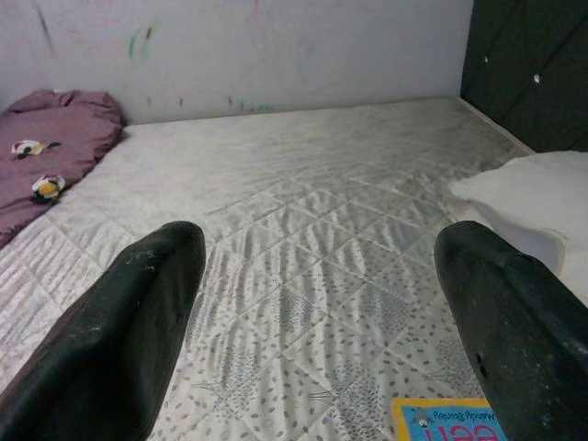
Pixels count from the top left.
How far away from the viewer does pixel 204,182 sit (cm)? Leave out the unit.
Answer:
93.3
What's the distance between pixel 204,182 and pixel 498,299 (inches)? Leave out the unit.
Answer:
35.7
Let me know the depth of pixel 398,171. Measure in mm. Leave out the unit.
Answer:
892
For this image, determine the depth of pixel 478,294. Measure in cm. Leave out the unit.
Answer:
8.0
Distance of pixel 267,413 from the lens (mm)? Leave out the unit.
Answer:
438
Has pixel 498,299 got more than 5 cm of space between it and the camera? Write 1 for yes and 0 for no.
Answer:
1
